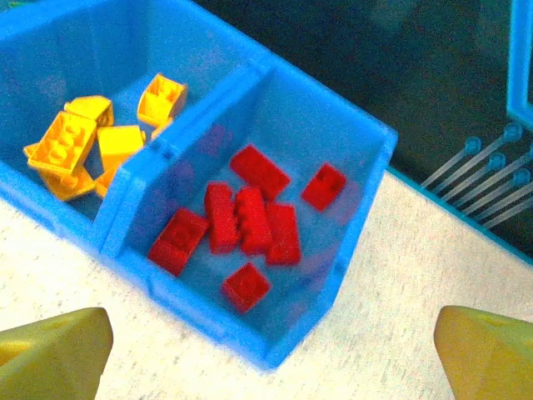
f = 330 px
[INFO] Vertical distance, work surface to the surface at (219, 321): 5.9 centimetres
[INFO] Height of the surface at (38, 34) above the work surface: 10.3 centimetres
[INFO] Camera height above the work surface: 29.8 centimetres
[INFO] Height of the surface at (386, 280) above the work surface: 0.0 centimetres
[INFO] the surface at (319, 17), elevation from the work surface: 11.4 centimetres
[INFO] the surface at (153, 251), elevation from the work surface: 1.9 centimetres
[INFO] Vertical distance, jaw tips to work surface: 20.6 centimetres
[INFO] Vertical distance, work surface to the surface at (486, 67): 16.5 centimetres
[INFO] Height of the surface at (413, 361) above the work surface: 0.0 centimetres
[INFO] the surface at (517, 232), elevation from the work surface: 1.6 centimetres
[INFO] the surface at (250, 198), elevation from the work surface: 3.5 centimetres
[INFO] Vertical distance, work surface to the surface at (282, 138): 3.9 centimetres
